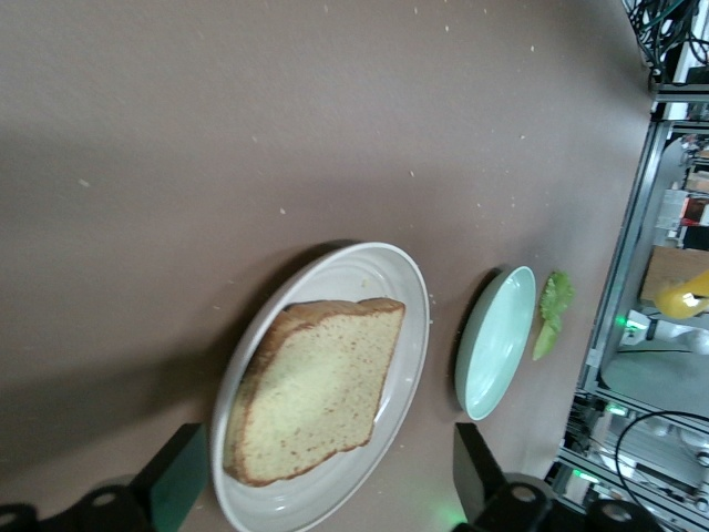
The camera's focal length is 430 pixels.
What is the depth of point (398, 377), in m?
0.364
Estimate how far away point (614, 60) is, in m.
0.716
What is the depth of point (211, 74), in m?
0.185
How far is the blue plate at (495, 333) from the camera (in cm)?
52.4
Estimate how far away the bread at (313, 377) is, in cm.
26.6
